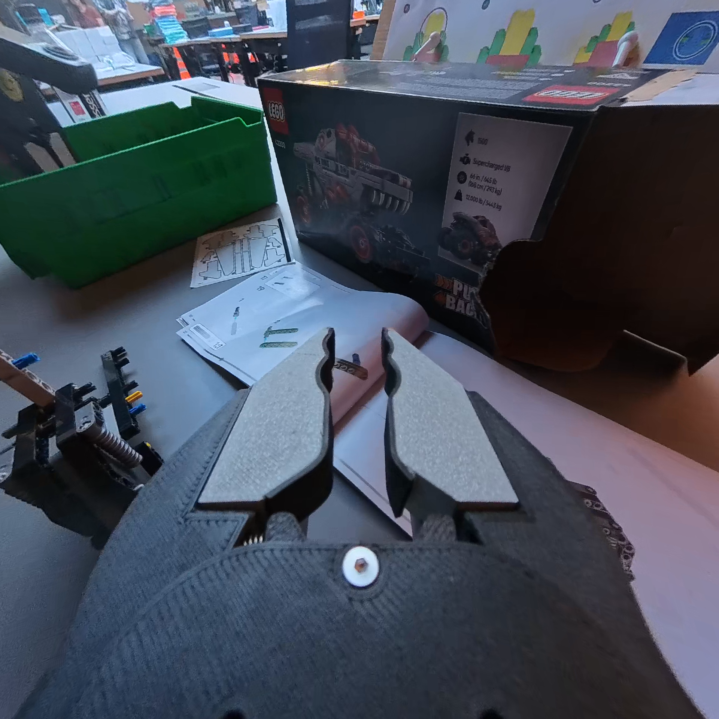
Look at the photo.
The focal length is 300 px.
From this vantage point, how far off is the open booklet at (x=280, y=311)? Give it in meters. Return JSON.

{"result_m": 0.267}

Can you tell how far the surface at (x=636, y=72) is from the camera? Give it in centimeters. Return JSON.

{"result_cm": 14.9}

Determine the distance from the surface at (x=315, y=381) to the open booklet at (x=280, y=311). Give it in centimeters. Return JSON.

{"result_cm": 18.5}

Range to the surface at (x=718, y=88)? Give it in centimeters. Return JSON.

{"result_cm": 11.4}

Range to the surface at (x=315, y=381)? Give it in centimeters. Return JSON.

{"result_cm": 9.8}

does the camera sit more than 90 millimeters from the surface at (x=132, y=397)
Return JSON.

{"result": true}

